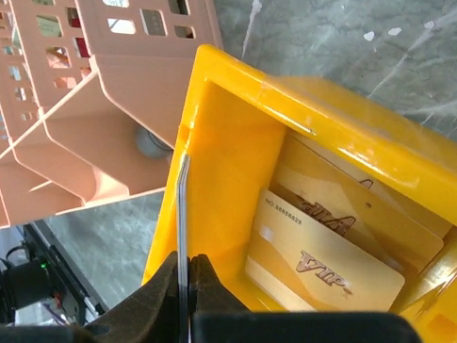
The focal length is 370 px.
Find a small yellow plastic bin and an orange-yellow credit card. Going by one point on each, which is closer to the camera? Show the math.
Small yellow plastic bin: pixel (239, 113), depth ≈ 15.8 cm
Orange-yellow credit card: pixel (313, 184), depth ≈ 18.6 cm
Comparison: 15.8 < 18.6
Closer: small yellow plastic bin
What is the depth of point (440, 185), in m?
0.089
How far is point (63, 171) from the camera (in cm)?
31.6
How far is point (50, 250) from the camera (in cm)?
55.7
